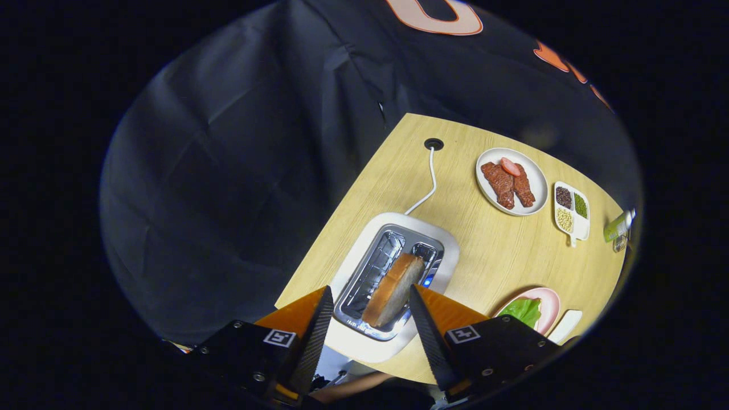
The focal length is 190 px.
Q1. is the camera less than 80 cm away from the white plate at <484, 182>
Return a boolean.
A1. true

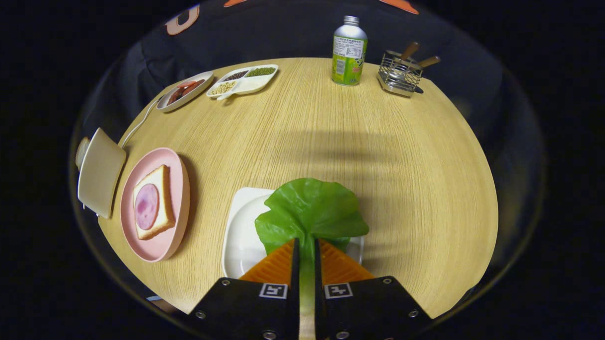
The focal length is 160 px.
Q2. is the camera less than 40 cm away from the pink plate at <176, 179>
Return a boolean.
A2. true

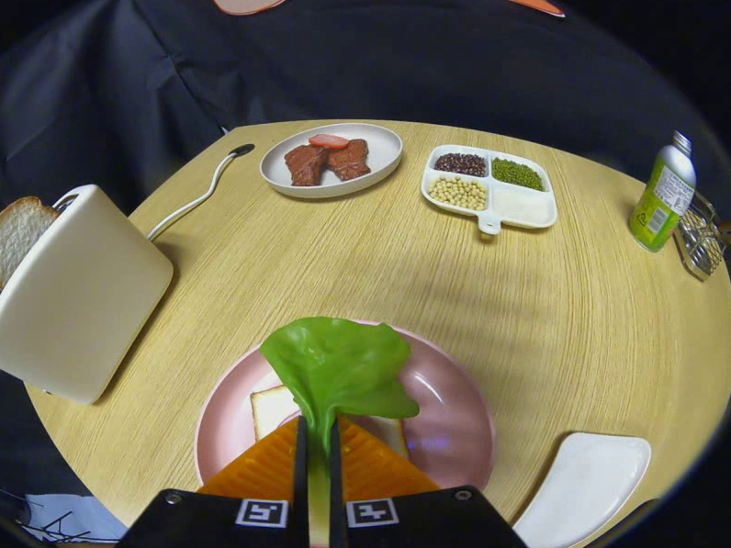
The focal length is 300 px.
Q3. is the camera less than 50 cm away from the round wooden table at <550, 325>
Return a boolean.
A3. true

